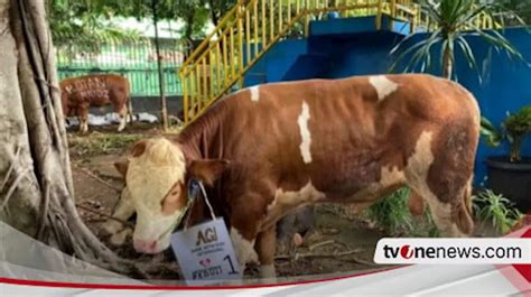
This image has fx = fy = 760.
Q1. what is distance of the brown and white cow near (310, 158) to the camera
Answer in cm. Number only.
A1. 414.2

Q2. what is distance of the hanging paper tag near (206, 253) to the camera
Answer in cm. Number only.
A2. 400.2

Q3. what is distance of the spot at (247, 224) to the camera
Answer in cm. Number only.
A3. 412.6

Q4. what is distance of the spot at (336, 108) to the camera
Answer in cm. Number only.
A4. 418.2

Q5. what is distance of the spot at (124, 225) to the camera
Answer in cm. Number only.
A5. 390.3

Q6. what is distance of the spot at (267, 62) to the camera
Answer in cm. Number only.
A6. 406.4

